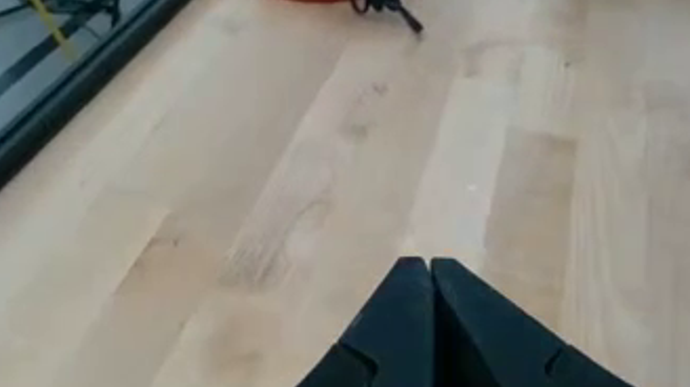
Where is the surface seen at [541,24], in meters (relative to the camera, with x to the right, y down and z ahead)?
(0.173, -0.150, 0.590)

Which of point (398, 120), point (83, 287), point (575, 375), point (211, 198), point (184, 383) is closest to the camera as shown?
point (575, 375)

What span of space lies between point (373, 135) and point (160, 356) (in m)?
0.211

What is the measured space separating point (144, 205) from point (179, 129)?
0.252 feet

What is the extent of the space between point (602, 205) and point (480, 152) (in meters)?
0.087

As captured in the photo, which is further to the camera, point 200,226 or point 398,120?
point 398,120

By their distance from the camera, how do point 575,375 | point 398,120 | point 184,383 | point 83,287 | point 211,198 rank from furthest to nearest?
point 398,120, point 211,198, point 83,287, point 184,383, point 575,375

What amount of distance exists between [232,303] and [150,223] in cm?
8.5

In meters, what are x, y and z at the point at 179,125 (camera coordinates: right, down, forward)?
(-0.119, -0.050, 0.495)

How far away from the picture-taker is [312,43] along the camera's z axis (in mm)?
573

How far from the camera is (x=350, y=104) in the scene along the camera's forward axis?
20.06 inches

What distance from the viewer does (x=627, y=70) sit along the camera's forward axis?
53.6 cm

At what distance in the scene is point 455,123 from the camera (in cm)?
49.0

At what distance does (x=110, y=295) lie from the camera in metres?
0.386

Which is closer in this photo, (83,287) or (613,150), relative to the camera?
(83,287)

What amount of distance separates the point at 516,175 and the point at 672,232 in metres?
0.100

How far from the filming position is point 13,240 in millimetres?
418

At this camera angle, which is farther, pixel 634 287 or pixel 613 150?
pixel 613 150

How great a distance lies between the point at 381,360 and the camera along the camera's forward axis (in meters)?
0.072

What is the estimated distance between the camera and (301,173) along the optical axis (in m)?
0.454

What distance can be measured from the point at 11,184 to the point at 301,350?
0.236 meters

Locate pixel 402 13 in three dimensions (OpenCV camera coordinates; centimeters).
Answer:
(5.0, -15.6, 58.4)

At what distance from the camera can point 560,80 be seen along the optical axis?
0.525 meters
